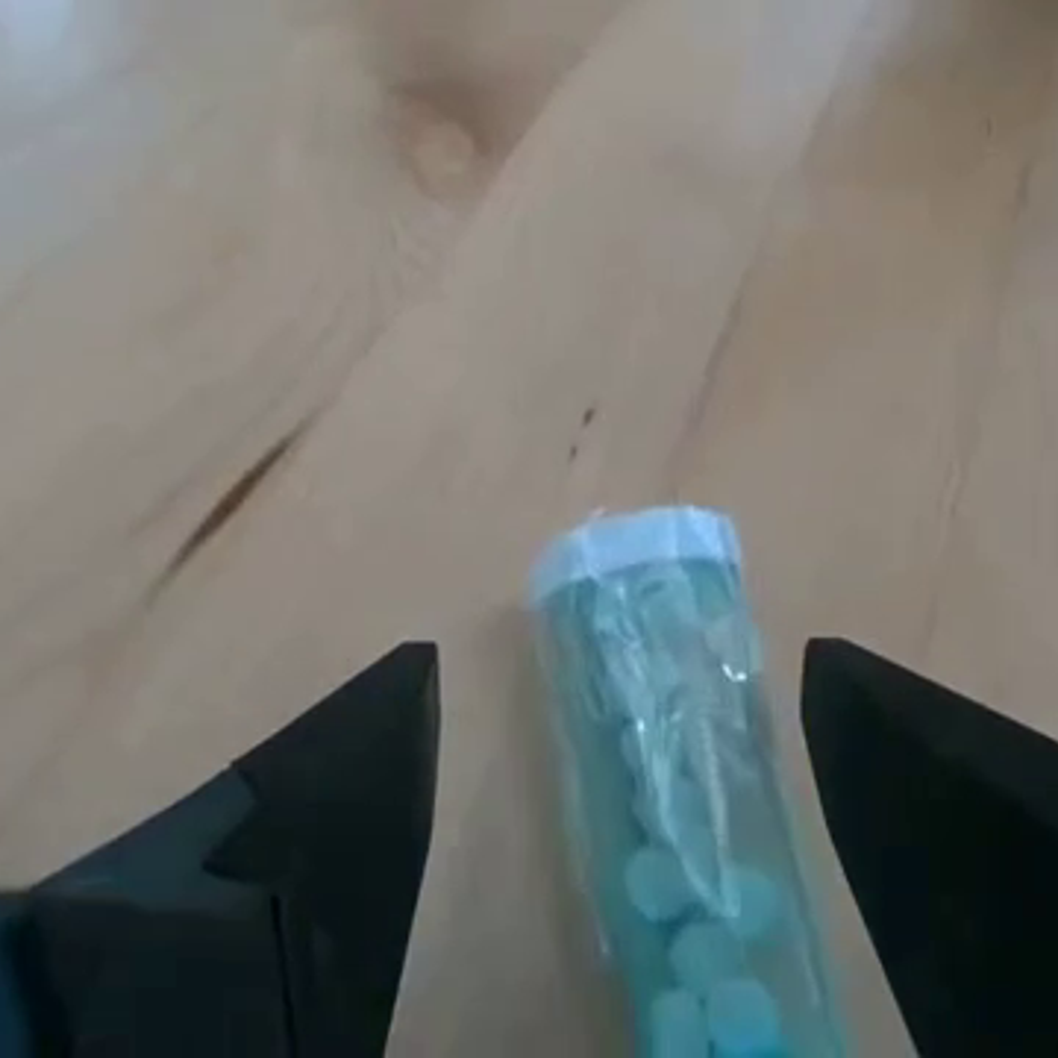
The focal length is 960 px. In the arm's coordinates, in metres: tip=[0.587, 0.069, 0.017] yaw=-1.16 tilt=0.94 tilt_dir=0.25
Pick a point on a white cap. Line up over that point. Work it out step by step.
White cap: pixel (636, 551)
Spot straight below the gripper: (634, 697)
Error right in the image ≈ -0.001 m
Error up in the image ≈ 0.018 m
Image right, in the arm's axes = (cos(yaw), sin(yaw)) = (cos(-1.16), sin(-1.16)) = (0.399, -0.917)
Image up, in the arm's axes = (-sin(yaw), cos(yaw)) = (0.917, 0.399)
Move = error right × image right + error up × image up = -0.001 × (0.399, -0.917) + 0.018 × (0.917, 0.399) = (0.016, 0.008) m
Target = tip + move = (0.587, 0.069) + (0.016, 0.008) = (0.603, 0.077) m
Length of the move = √(0.016² + 0.008²) = 0.018 m
Lined up before the move (within 0.02 m)? 0.018 < 0.02, so yes
